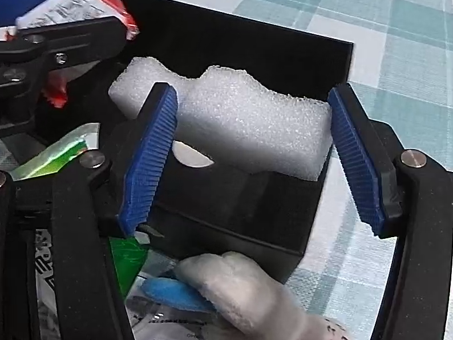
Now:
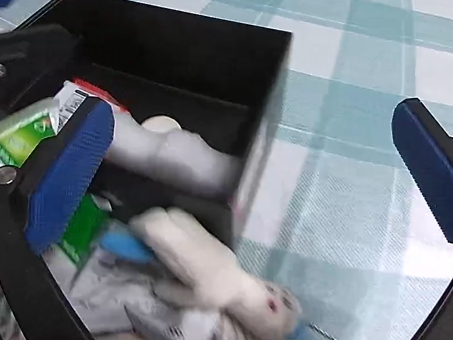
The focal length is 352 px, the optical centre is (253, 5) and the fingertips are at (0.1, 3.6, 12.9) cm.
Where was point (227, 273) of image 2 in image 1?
[290, 319]
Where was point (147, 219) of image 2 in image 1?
[198, 265]
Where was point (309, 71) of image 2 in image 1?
[356, 78]
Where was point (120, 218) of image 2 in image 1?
[160, 250]
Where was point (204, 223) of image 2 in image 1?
[266, 269]
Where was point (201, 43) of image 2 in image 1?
[249, 51]
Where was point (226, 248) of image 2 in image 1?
[289, 290]
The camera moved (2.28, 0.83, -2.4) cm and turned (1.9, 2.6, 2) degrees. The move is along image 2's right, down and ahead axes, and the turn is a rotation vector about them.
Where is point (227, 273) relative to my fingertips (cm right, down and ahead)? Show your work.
Match in image 1: (290, 319)
Lens distortion: too large to triangulate
Estimated depth ≈ 10.5 cm
Right of the camera ≈ -1.0 cm
Down from the camera ≈ 10.2 cm
Offset = (right, down, depth) - fingertips = (-1.0, 10.2, 10.5) - (0.1, 3.6, 12.9) = (-1.1, 6.6, -2.4) cm
Would the fingertips close on that exact spot? no
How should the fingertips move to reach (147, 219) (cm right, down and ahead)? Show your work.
Match in image 1: (198, 265)
Lens distortion: too large to triangulate
Estimated depth ≈ 11.1 cm
Right of the camera ≈ -4.0 cm
Down from the camera ≈ 8.1 cm
Offset = (right, down, depth) - fingertips = (-4.0, 8.1, 11.1) - (0.1, 3.6, 12.9) = (-4.1, 4.5, -1.8) cm
Would the fingertips close on that exact spot? no
